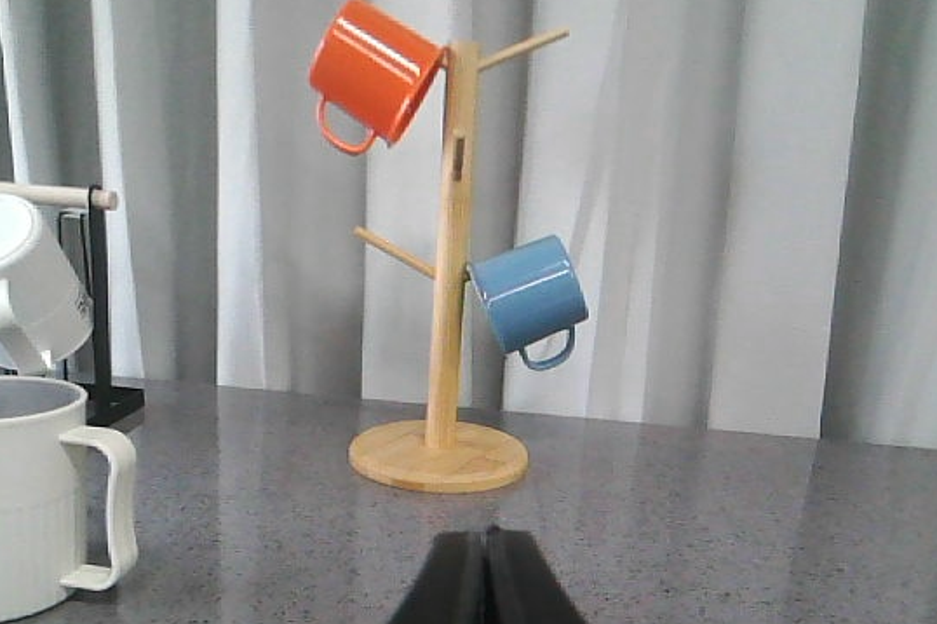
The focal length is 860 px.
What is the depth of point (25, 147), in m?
0.778
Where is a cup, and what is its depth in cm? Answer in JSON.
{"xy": [11, 440], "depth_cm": 37.3}
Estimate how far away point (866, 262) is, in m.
0.731
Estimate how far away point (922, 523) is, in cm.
58.3
